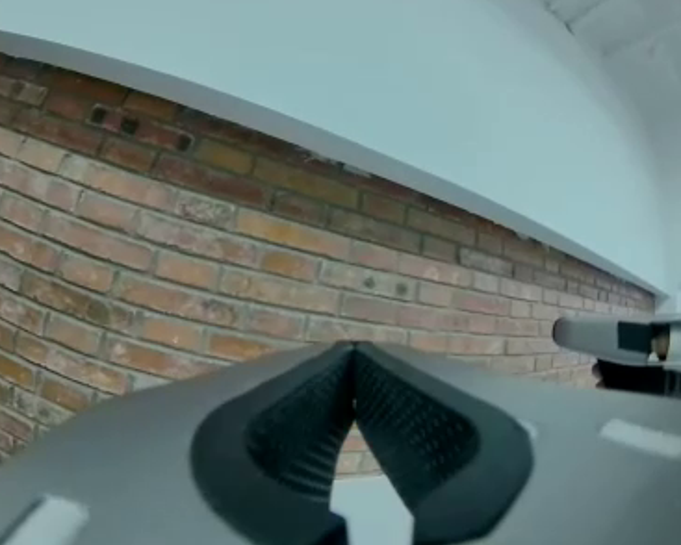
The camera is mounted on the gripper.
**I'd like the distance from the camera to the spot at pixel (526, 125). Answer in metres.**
Estimated at 0.615 m.

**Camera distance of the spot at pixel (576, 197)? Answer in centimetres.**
71.3 cm.

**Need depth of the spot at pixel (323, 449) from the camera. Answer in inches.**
Estimated at 3.9 in.

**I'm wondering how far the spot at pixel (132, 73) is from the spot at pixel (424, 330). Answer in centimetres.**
About 78.8 cm, straight-line.

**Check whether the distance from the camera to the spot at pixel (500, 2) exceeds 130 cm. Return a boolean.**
false

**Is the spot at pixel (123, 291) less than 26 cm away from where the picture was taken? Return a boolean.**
false

